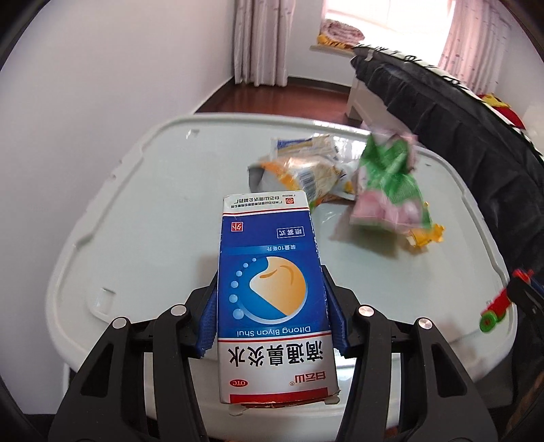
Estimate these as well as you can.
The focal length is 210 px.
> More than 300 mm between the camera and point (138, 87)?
Yep.
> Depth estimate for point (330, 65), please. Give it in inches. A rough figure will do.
61 in.
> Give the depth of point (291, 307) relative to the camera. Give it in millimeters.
87 mm.
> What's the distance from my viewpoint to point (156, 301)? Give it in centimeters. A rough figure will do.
15 cm.
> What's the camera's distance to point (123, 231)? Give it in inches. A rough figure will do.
7 in.
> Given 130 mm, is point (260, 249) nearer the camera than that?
Yep.
